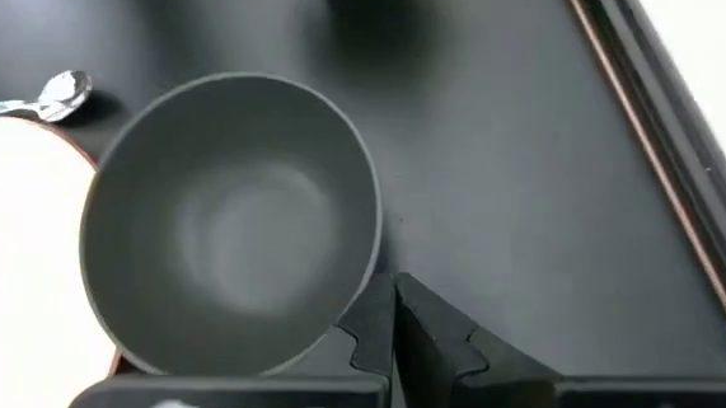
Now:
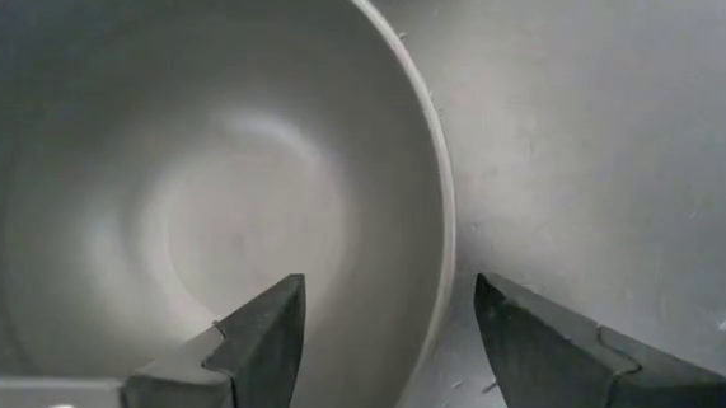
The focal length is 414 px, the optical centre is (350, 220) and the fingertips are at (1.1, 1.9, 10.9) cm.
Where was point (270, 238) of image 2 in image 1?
[285, 248]
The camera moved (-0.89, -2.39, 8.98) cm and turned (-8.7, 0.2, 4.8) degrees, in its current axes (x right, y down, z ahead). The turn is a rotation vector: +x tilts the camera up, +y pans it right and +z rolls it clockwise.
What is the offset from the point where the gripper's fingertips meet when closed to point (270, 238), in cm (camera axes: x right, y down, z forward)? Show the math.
In image 1: (285, 248)
Lens distortion: small
Corrected for the turn = (285, 248) rotated by (8.7, -0.2, -4.8) degrees = (283, 191)
Parallax in y = 191 - 238 = -47 px
Pixels from centre = 191 - 220 = -29 px
Depth = (focal length * move down - pixels from centre * move ahead) / parallax = (414 * (-2.39) - (-29) * 8.98) / (-47) = (-989.46 - (-260.42)) / (-47) = -729.04 / (-47) = 15.5 cm
Right of the camera = (x - centre x) * depth / focal length = (270 - 350) * 15.5 / 414 = -3.0 cm
Down from the camera = (y - centre y) * depth / focal length = (238 - 220) * 15.5 / 414 = 0.7 cm
From the fingertips = (right, down, depth) - fingertips = (-3.0, 0.7, 15.5) - (1.1, 1.9, 10.9) = (-4.1, -1.2, 4.6) cm
Would the fingertips close on that exact spot? no
